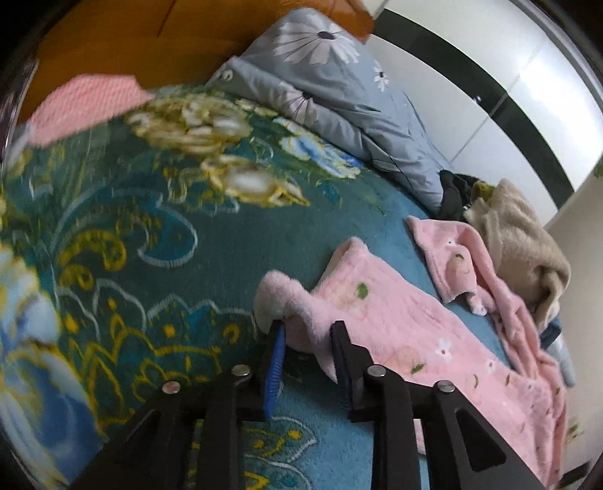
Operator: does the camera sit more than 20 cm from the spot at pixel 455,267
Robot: yes
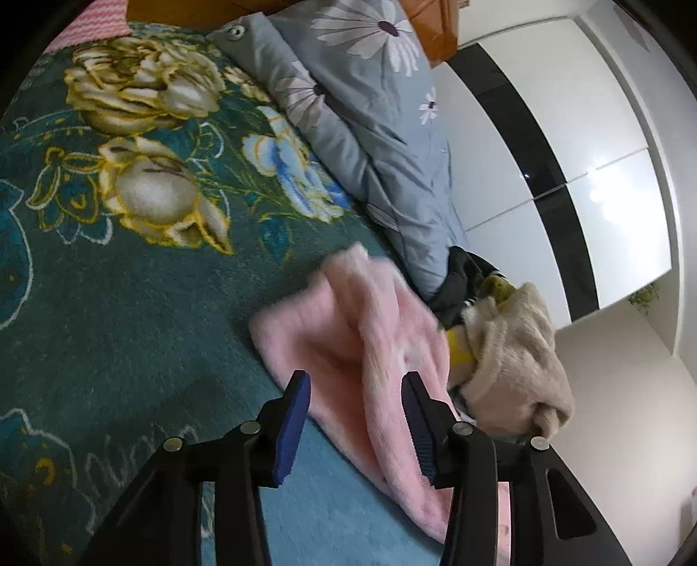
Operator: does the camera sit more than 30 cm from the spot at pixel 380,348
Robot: no
